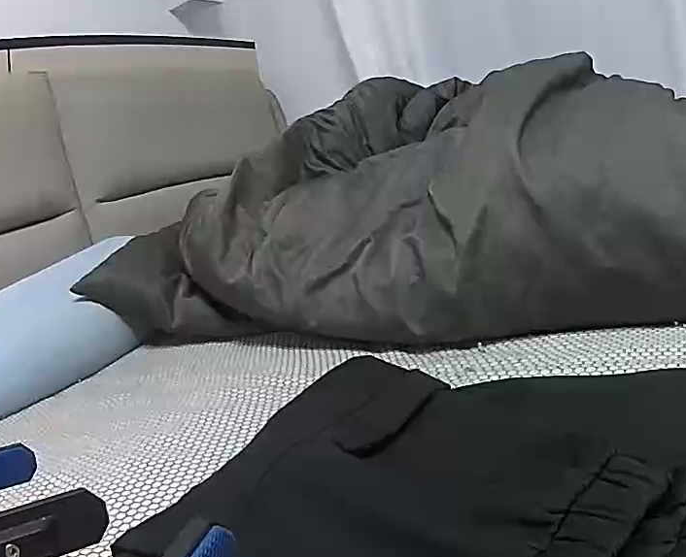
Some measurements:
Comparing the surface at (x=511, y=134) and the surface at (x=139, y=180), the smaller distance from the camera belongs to the surface at (x=511, y=134).
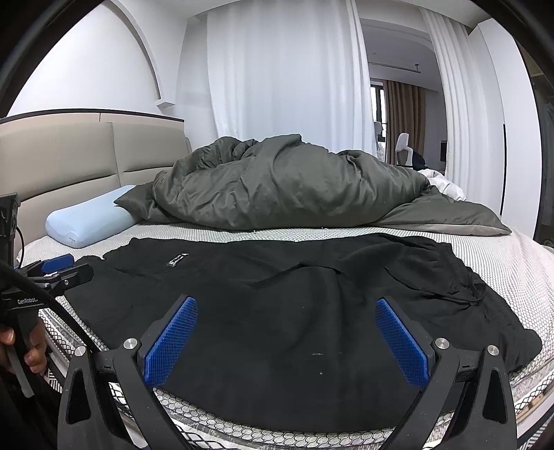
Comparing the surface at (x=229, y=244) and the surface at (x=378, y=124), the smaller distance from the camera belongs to the surface at (x=229, y=244).
